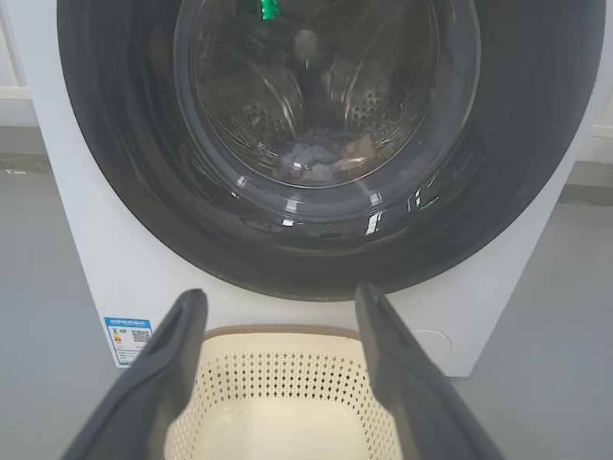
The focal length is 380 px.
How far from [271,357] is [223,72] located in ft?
1.258

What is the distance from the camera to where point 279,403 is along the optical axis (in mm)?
578

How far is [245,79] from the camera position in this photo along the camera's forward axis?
0.401 m

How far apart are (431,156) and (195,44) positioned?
267 mm

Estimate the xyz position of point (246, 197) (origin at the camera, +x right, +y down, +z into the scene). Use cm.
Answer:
(-6.9, -3.7, 44.3)

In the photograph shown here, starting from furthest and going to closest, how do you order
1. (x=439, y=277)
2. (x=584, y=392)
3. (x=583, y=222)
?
(x=583, y=222) → (x=584, y=392) → (x=439, y=277)

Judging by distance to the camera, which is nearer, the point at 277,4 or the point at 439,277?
the point at 277,4

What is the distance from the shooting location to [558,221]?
119.3 centimetres

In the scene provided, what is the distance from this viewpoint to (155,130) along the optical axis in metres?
0.383

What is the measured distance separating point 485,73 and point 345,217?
0.199m

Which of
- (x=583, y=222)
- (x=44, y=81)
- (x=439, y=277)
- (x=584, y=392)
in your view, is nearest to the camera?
(x=44, y=81)

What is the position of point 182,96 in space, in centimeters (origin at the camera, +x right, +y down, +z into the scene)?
(-12.7, -13.7, 38.7)

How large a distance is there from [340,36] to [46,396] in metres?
0.636

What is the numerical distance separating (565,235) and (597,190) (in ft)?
1.160

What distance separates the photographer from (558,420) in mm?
589

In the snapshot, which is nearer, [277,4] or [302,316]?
[277,4]

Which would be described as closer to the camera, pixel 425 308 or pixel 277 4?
pixel 277 4

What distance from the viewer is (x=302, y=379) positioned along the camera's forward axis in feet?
1.875

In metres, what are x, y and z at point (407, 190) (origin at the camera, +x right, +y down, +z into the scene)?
(0.114, -0.044, 0.434)

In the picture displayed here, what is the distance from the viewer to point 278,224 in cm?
44.0

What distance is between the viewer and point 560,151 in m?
0.361

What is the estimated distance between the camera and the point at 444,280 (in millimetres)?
511

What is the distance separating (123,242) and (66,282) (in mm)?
386
